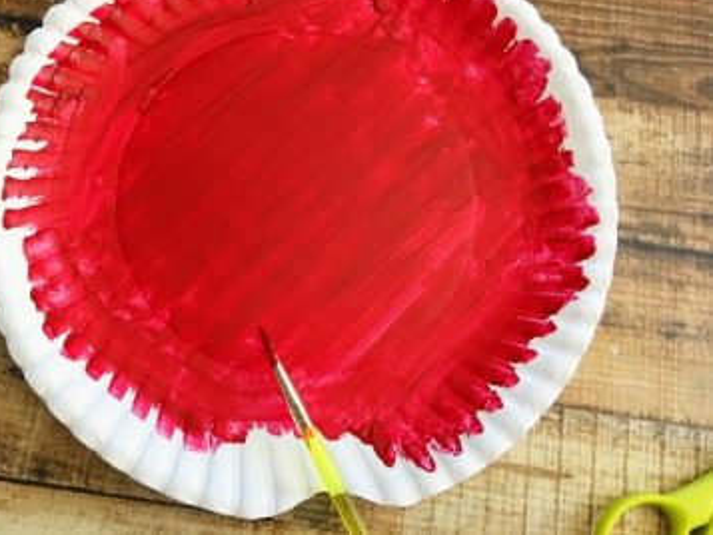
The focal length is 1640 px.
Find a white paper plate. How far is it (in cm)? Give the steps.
Location: (262, 452)
Endpoints: (22, 368), (592, 104)
Size in the image = sqrt((592 - 22)^2 + (368 - 104)^2) = 628 px
Real size: about 22.5 cm
Distance from the camera = focal length * real size / size in the image = 1640 * 22.5 / 628 = 58.8 cm
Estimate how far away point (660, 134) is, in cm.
64.6
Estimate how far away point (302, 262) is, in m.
0.613
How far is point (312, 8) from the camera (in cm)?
64.3
